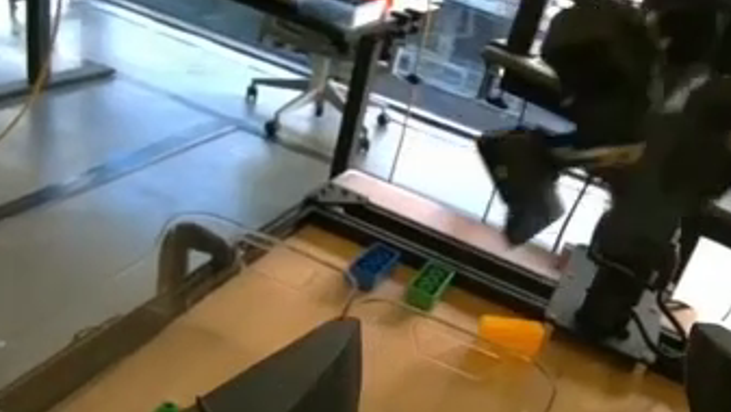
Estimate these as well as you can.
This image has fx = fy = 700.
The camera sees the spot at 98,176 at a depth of 262.4 centimetres.
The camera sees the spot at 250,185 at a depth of 281.6 centimetres.
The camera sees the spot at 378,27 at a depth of 229.5 centimetres.
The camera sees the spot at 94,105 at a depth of 316.3 centimetres.
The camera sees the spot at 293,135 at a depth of 333.3 centimetres.
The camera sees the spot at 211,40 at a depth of 399.0 centimetres.
